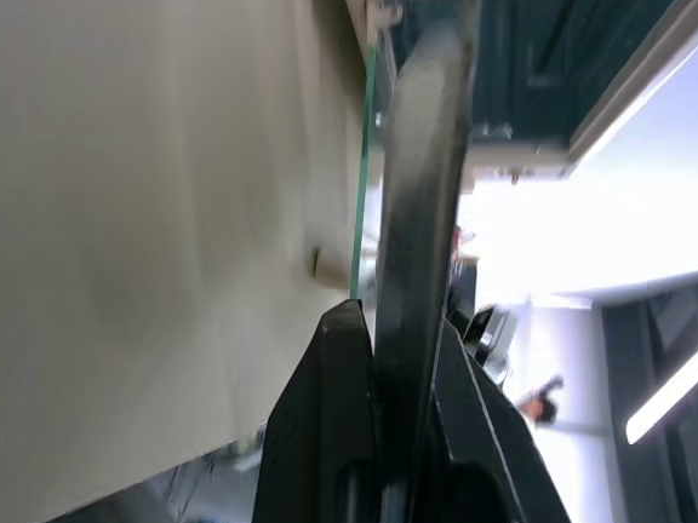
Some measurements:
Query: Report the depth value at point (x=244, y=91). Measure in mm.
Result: 171
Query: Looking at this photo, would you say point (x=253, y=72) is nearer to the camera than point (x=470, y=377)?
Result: No
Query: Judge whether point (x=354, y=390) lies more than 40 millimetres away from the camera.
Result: Yes
